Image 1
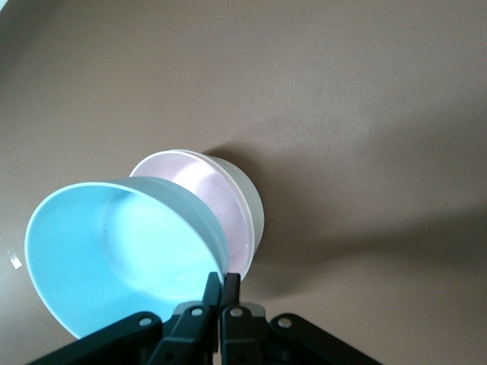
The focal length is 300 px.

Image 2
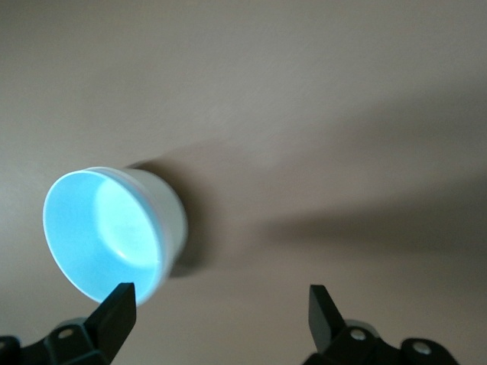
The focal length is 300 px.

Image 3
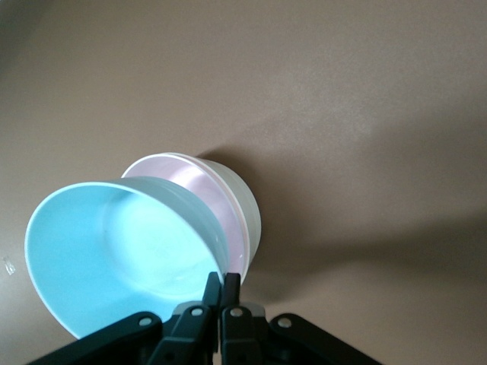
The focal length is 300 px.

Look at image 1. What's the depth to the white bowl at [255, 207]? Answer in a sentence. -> The white bowl at [255, 207] lies at roughly 225 millimetres from the camera.
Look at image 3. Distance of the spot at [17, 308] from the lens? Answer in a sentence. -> From where the picture was taken, the spot at [17, 308] is about 459 millimetres away.
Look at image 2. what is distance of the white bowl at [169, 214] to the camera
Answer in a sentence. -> Relative to the camera, the white bowl at [169, 214] sits at a depth of 246 millimetres.
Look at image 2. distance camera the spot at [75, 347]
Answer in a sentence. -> The distance from the camera to the spot at [75, 347] is 98 millimetres.
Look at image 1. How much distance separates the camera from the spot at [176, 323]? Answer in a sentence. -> The distance between the lens and the spot at [176, 323] is 114 millimetres.
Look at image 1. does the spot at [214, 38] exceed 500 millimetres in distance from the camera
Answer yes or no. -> no
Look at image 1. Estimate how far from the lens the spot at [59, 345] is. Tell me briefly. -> The depth of the spot at [59, 345] is 434 millimetres.
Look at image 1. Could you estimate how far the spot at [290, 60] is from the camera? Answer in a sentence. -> The estimated depth of the spot at [290, 60] from the camera is 217 millimetres.
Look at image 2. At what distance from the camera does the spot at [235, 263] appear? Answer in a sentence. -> The camera sees the spot at [235, 263] at a depth of 269 millimetres.
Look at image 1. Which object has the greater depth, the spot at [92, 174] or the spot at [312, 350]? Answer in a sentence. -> Between the spot at [92, 174] and the spot at [312, 350], the one lying at greater depth is the spot at [92, 174].
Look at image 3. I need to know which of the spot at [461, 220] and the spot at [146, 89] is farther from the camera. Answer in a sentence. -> Depth comparison of the spot at [461, 220] and the spot at [146, 89]: the farther is the spot at [146, 89].
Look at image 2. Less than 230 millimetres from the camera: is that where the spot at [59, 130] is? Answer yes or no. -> no
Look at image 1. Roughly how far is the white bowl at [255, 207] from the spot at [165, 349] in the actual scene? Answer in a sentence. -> The real-world distance between the white bowl at [255, 207] and the spot at [165, 349] is approximately 143 millimetres.
